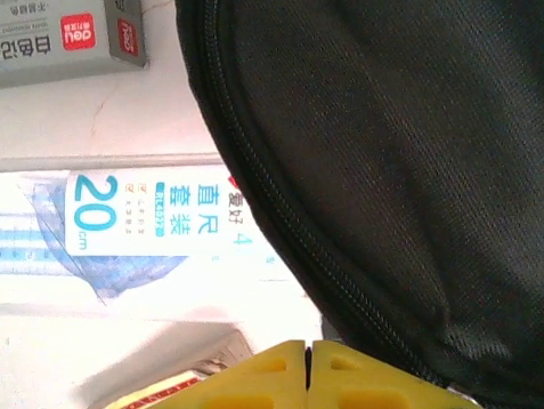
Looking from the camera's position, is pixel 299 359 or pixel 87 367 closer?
pixel 299 359

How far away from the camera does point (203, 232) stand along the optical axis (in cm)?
23.7

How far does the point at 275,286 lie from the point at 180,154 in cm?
8.6

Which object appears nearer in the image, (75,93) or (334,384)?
(334,384)

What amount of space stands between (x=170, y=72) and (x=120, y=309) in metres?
0.133

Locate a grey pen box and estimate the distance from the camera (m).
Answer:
(40,3), 0.215 m

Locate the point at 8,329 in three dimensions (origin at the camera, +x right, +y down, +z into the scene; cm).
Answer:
(-15.6, 7.4, 27.6)

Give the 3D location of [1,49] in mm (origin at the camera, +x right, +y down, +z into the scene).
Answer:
(-129, -74, 222)

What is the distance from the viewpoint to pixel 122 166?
0.250 m

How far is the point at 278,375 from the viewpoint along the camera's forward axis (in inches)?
3.01

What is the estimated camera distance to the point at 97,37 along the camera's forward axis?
8.29 inches

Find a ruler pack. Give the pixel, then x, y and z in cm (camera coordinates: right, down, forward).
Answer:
(84, 233), at (-10.2, 1.6, 25.3)

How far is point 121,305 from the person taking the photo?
0.257 metres

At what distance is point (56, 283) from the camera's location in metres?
0.265

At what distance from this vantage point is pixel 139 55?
9.26 inches

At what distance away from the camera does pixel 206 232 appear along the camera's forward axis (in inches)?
9.32

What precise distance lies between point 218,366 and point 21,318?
13.2cm

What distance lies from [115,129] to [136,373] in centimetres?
13.7
